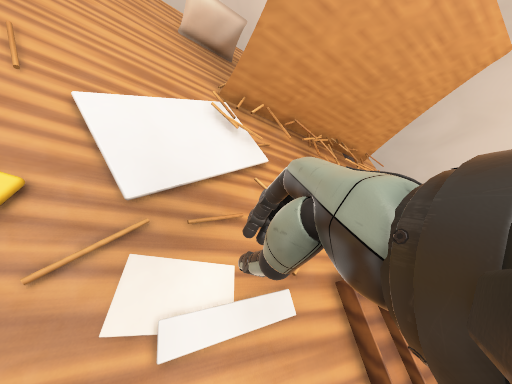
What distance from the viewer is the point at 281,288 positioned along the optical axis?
0.923ft

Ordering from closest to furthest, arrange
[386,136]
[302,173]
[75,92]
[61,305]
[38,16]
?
[302,173]
[61,305]
[75,92]
[38,16]
[386,136]

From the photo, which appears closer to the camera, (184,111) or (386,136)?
(184,111)

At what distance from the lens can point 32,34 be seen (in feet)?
1.038

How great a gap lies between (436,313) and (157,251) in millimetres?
250

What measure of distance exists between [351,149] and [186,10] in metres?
0.736

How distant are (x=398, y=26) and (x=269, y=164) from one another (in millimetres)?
430

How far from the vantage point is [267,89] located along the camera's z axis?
1.655 ft

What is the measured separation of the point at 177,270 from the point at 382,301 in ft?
0.731

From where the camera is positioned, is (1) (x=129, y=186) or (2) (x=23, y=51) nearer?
(1) (x=129, y=186)

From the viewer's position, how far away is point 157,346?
175 mm

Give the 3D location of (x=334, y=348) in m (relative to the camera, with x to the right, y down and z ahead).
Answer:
(0.115, 0.229, 0.270)

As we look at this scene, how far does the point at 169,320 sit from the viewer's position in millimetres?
189

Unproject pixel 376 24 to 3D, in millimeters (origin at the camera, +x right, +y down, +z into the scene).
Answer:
(271, -376, 414)

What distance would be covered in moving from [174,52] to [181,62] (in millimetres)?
48

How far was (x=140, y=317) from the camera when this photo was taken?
18.3cm

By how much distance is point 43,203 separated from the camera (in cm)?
19.7

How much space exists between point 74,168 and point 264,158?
32.5 centimetres

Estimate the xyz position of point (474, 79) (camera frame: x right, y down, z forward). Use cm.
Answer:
(131.2, -67.6, 110.7)

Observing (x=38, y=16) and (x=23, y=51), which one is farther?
(x=38, y=16)

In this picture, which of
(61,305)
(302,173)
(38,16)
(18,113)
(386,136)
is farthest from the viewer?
(386,136)

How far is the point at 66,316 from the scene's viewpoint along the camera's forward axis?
16.2cm

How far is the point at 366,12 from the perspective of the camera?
1.296 ft
